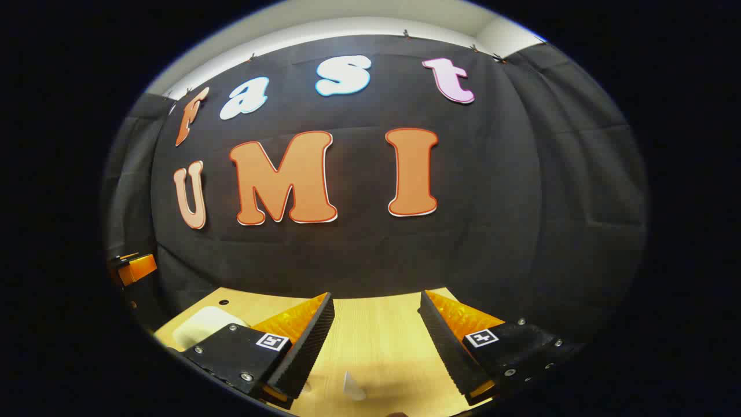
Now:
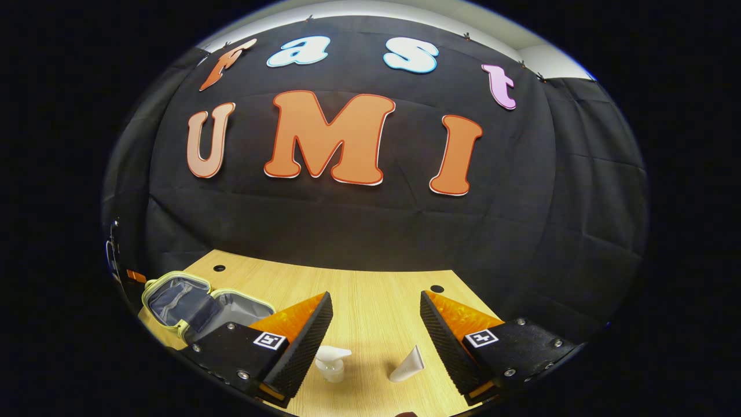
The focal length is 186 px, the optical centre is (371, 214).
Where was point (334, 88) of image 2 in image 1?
[276, 133]
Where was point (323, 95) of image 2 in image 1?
[268, 142]
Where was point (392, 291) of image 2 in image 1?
[376, 317]
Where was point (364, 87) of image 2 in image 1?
[301, 125]
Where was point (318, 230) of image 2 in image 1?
[296, 266]
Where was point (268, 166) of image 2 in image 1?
[240, 216]
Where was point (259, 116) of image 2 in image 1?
[222, 171]
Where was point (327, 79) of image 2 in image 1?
[269, 124]
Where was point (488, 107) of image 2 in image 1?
[440, 107]
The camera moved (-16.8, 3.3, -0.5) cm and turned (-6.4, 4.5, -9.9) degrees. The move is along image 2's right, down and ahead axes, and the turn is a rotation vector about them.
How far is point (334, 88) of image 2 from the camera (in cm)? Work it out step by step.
Match in image 1: (276, 133)
Lens distortion: too large to triangulate
Depth by eye ≈ 41.6 cm
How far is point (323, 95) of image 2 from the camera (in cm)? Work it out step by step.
Match in image 1: (268, 142)
Lens distortion: too large to triangulate
Depth by eye ≈ 42.1 cm
